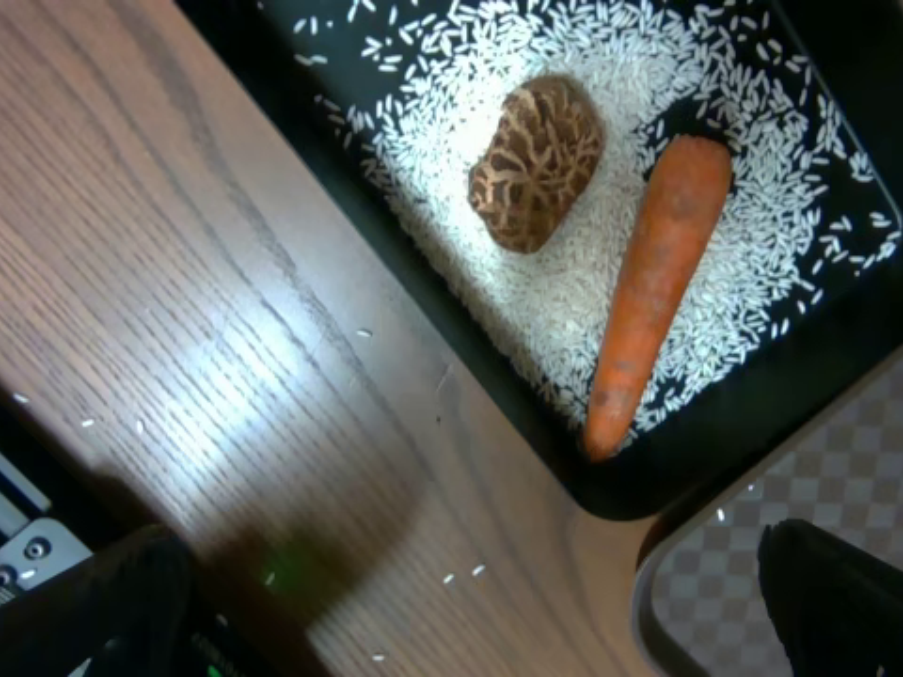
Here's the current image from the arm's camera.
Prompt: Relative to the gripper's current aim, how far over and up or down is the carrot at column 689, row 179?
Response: 78 mm to the right and 27 mm up should do it.

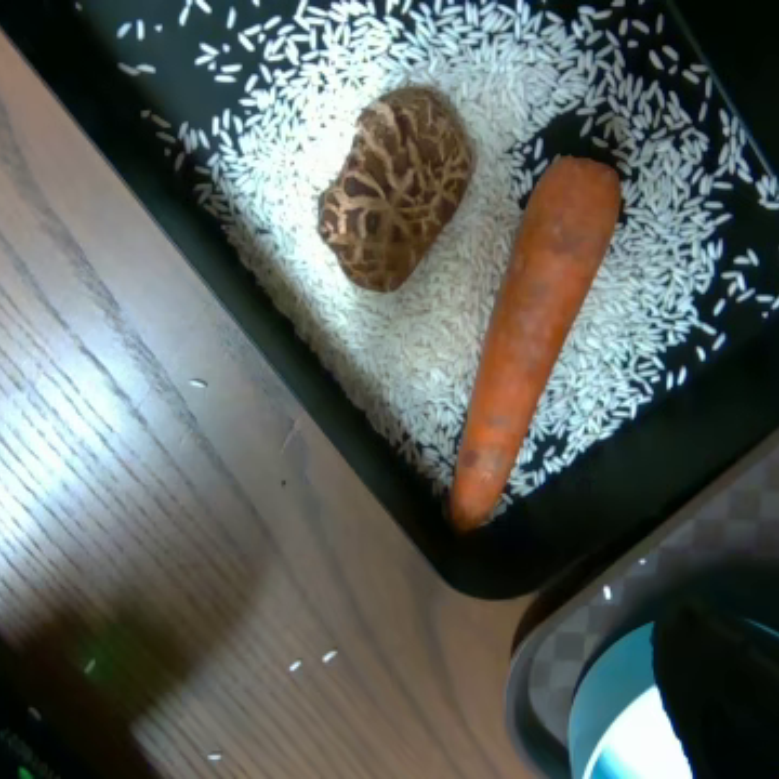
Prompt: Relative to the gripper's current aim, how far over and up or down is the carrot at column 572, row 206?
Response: 76 mm to the right and 28 mm up should do it.

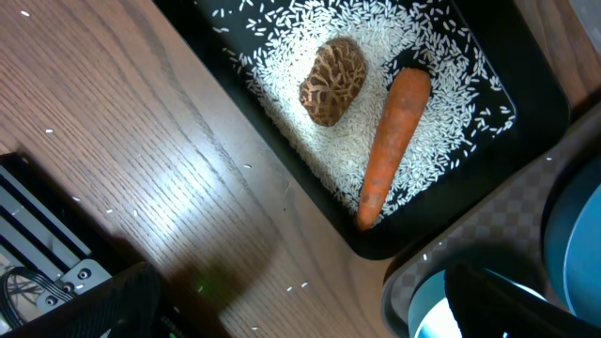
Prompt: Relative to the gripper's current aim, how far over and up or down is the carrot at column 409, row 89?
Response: 76 mm to the right and 28 mm up should do it.

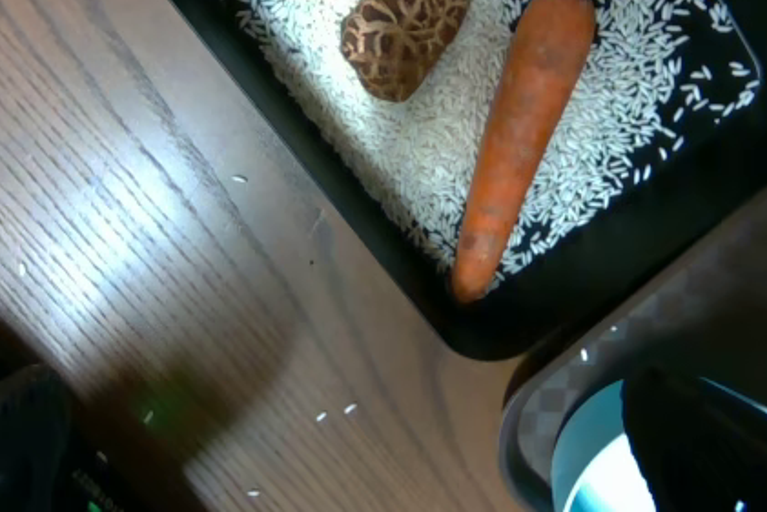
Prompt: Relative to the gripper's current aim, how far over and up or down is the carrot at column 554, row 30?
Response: 78 mm to the right and 27 mm up should do it.

